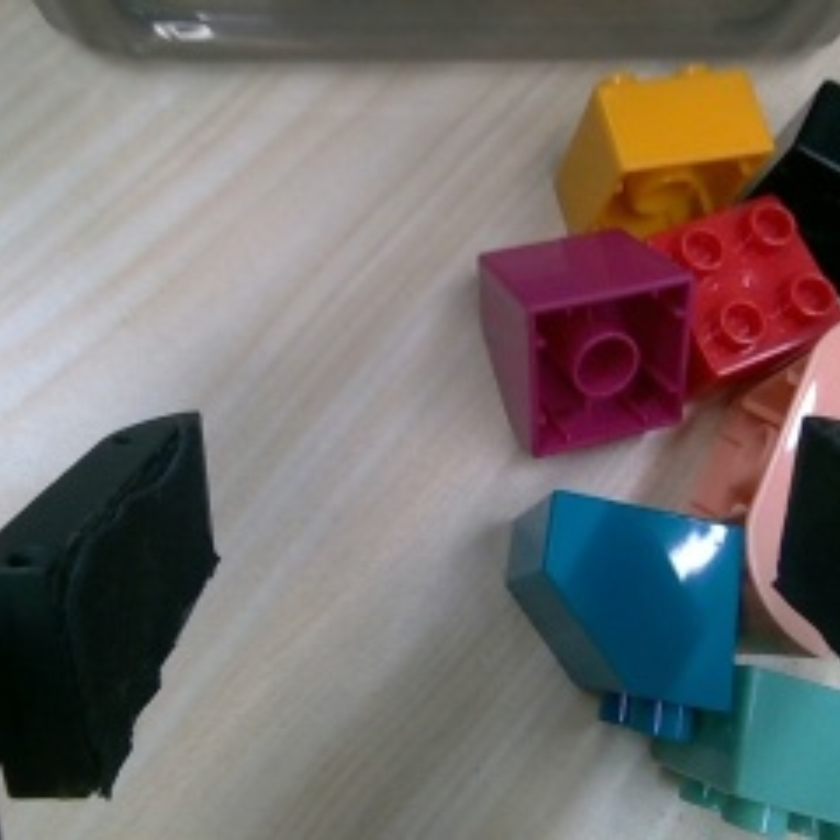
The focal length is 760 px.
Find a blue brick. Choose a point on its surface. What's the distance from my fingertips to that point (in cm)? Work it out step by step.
Where the fingertips would meet: pixel (494, 470), depth ≈ 11.4 cm
Blue brick: pixel (624, 596), depth ≈ 11.7 cm
Forward = object depth - fingertip depth = 11.7 - 11.4 = 0.3 cm
Right of the fingertips ≈ 2.1 cm
Down from the fingertips ≈ 2.0 cm
Distance = sqrt(forward^2 + right^2 + down^2) = sqrt(0.3^2 + 2.1^2 + 2.0^2) = 2.9 cm
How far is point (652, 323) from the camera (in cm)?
14.5
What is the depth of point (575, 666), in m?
0.135
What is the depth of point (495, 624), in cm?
14.6
